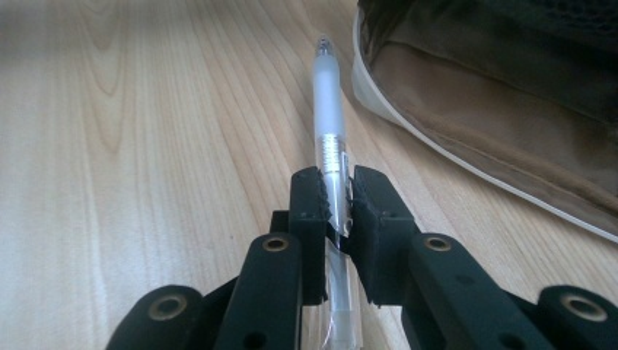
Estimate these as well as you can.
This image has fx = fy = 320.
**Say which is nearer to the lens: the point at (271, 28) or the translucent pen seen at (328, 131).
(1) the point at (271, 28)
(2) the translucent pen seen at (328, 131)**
2

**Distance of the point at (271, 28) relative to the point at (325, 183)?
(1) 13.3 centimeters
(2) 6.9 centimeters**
1

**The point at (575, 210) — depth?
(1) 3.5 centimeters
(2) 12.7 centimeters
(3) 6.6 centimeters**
2

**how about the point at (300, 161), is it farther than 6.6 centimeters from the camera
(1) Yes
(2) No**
1

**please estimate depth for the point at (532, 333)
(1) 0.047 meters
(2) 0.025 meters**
1

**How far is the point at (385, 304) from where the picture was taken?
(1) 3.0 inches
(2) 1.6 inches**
1

